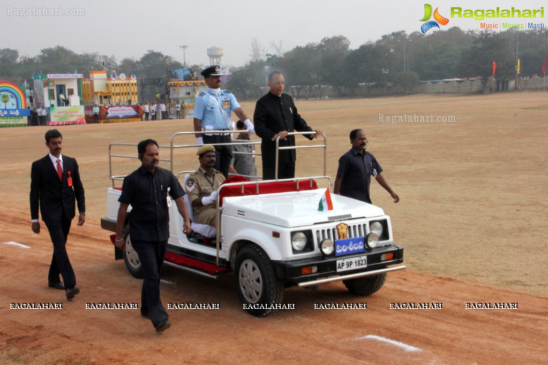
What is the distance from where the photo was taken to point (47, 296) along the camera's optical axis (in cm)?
716

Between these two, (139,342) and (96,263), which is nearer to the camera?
(139,342)

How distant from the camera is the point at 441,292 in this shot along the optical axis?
6957mm

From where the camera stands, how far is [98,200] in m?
14.4

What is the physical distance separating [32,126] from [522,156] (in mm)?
38368

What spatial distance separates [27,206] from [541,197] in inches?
440

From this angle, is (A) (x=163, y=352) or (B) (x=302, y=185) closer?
(A) (x=163, y=352)

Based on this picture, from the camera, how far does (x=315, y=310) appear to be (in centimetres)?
640

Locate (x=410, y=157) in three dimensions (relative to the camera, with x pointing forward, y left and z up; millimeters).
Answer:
(21078, -4701, 876)

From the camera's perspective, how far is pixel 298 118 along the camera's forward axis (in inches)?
321

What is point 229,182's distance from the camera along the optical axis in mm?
7074

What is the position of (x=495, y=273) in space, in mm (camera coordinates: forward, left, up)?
(7809, -2821, -1165)

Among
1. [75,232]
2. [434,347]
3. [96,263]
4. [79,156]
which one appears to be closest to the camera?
[434,347]

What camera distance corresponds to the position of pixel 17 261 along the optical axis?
28.7ft

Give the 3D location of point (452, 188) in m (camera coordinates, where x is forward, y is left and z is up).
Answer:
(14.55, -4.24, -0.15)

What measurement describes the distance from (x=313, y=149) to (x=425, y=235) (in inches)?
579

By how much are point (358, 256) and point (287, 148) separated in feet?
5.53

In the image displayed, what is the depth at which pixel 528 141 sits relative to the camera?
22.9 m

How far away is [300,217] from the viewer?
606 cm

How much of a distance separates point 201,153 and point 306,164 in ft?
43.5

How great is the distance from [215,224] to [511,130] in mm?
23056

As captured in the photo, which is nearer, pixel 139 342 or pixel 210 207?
pixel 139 342

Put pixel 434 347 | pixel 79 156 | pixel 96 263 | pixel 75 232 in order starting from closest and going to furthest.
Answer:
pixel 434 347, pixel 96 263, pixel 75 232, pixel 79 156
